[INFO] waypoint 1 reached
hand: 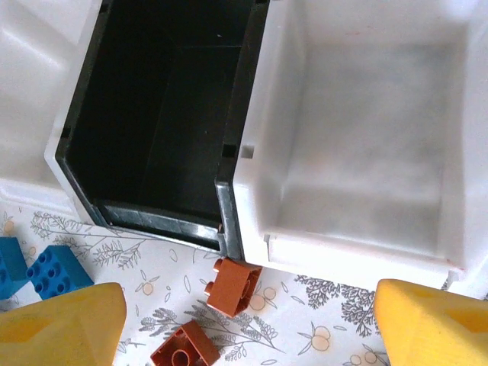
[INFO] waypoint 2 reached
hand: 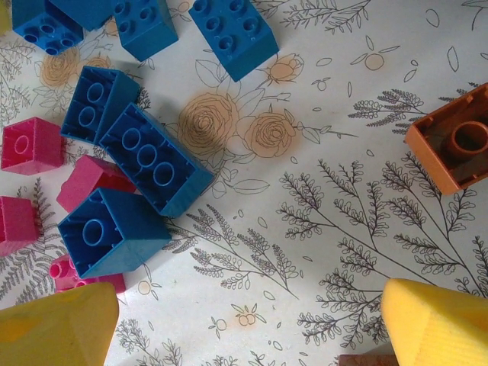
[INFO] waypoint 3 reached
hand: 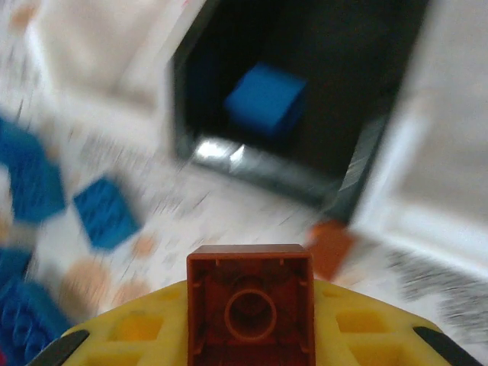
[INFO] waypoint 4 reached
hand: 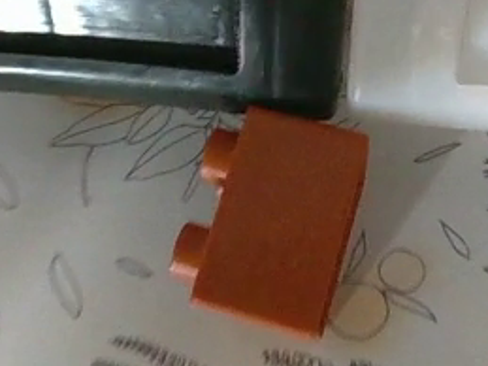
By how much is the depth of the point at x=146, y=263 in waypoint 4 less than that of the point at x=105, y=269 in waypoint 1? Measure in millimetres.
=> 108 mm.
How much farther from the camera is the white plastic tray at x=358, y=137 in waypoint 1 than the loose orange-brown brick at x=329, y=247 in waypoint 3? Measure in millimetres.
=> 46 mm.
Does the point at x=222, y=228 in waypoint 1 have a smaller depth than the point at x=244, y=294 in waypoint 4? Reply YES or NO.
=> NO.
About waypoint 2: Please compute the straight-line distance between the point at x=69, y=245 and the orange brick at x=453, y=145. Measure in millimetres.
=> Roughly 176 mm.
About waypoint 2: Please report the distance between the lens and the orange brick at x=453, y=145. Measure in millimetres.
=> Roughly 116 mm.
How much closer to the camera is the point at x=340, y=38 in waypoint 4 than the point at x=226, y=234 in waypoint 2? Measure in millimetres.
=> 59 mm.
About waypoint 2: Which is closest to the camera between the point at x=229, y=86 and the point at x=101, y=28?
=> The point at x=229, y=86.
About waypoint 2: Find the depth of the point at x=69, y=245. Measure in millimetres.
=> Roughly 144 mm.
